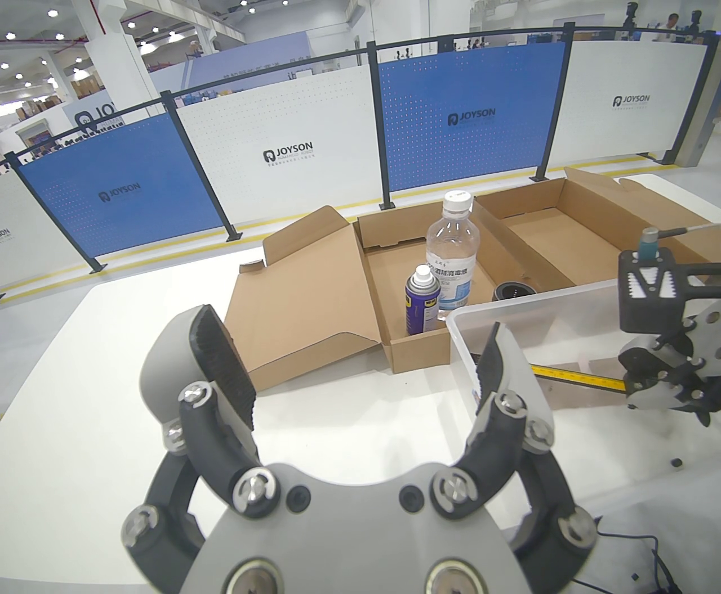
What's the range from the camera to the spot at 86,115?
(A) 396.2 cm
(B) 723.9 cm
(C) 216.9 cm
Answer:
C
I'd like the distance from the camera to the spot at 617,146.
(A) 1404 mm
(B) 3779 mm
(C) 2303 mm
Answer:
C
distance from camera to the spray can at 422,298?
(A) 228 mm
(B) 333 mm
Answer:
B
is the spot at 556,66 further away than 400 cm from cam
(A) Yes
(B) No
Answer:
B
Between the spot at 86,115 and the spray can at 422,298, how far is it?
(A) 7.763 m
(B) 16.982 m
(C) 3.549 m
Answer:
C
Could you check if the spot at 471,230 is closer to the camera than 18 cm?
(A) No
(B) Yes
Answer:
A
